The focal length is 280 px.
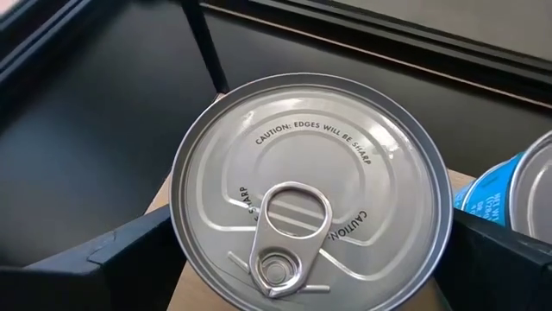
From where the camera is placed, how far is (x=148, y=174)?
0.695 ft

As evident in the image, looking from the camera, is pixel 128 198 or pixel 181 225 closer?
pixel 181 225

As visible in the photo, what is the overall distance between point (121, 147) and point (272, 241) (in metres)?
0.199

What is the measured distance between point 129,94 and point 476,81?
29.7cm

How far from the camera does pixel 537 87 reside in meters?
0.220

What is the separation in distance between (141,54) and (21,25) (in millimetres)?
129

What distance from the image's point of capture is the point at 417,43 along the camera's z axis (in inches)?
9.41

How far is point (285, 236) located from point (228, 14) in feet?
0.919

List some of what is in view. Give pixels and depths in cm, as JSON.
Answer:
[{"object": "silver-topped can", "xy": [302, 216], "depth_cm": 7.8}]

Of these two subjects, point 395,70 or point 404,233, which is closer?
point 404,233

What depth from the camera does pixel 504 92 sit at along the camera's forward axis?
223mm

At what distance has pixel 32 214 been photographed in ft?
0.669

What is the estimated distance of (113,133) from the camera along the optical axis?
0.758 feet

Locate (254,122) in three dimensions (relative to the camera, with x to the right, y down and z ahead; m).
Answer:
(-0.008, -0.012, 0.092)

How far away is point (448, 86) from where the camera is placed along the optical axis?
230 millimetres

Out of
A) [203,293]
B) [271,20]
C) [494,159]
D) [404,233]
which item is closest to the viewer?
[404,233]

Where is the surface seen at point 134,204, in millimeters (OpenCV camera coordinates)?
(-105, 34, 202)

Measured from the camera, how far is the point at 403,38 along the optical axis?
9.56 inches
